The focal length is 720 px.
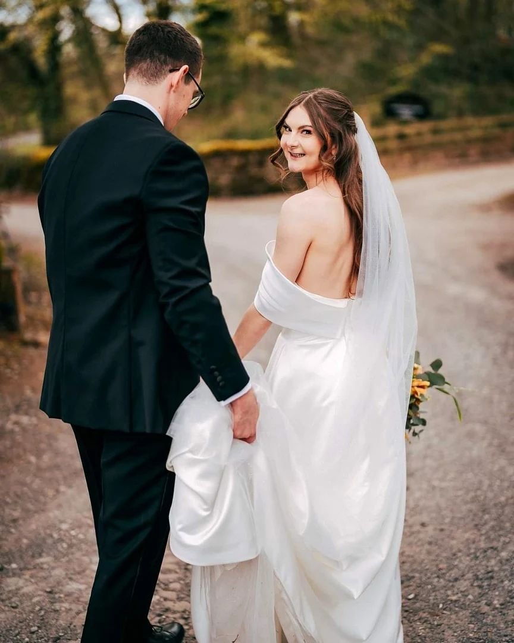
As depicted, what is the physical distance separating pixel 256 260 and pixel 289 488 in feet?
24.9

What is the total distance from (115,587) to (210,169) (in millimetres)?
13370

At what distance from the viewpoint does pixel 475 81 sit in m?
19.5

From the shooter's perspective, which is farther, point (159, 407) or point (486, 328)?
point (486, 328)

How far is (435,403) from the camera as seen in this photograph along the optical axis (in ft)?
18.1

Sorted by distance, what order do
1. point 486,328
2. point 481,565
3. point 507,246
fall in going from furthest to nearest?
point 507,246 > point 486,328 > point 481,565

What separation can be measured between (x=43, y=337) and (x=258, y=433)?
477 centimetres

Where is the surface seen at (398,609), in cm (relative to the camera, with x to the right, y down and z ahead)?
(51, 104, 260)

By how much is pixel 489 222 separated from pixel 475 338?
17.5 feet

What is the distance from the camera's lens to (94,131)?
2.24 meters

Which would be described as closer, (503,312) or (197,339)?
(197,339)

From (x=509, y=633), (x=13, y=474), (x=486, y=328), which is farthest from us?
(x=486, y=328)

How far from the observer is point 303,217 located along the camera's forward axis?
249cm

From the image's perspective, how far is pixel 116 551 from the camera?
2.33m

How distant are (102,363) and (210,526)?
64cm

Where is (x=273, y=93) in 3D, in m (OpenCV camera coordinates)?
(0.43, -5.95, 18.88)

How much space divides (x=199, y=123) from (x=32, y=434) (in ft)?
50.3

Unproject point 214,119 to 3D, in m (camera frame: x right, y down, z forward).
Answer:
(-1.09, -5.17, 18.53)

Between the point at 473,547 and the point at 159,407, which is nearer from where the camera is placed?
the point at 159,407

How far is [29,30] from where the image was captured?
1465cm

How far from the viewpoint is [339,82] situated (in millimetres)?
19422

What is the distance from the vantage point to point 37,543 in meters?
3.66

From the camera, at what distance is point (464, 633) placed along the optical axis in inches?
114
